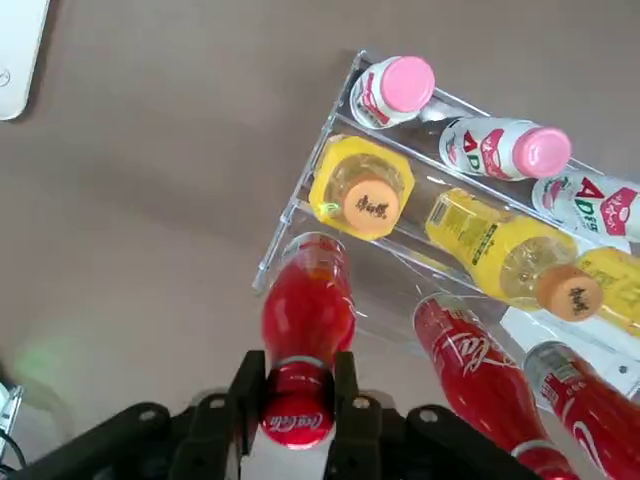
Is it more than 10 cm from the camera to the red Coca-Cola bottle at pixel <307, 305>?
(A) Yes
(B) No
(A) Yes
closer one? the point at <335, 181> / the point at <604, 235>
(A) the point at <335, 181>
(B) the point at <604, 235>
(A) the point at <335, 181>
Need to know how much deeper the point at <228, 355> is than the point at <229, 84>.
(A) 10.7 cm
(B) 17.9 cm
(A) 10.7 cm
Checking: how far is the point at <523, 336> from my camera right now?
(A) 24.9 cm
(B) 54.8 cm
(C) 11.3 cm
(B) 54.8 cm
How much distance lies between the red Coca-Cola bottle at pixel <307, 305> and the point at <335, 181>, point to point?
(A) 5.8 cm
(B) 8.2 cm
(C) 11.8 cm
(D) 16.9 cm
(B) 8.2 cm
